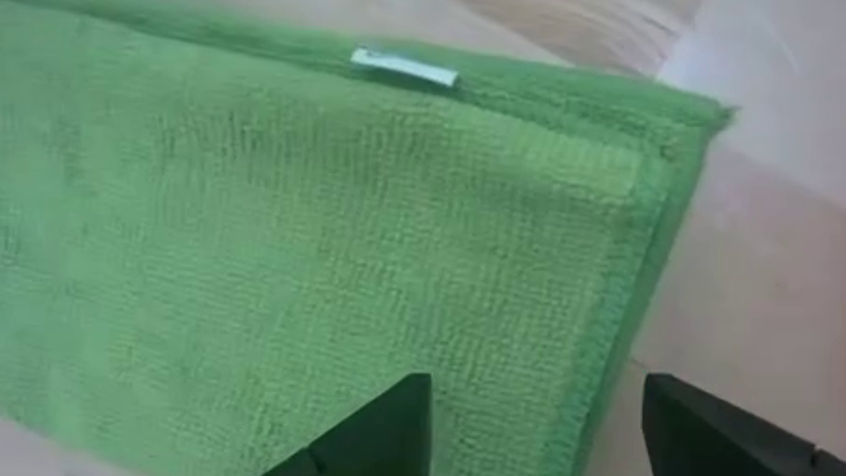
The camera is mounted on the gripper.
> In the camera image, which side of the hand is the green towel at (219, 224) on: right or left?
Left
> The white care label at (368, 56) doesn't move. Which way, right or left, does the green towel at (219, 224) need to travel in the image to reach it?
Right
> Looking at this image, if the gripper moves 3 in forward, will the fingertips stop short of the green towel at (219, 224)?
Nope
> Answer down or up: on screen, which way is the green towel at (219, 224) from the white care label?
Down
